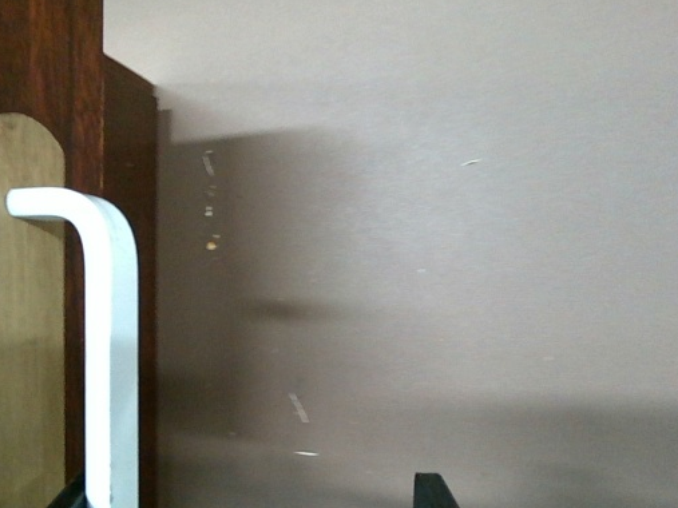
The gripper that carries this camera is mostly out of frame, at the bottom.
the handle at [111, 391] from gripper fingertips = 6.0 cm
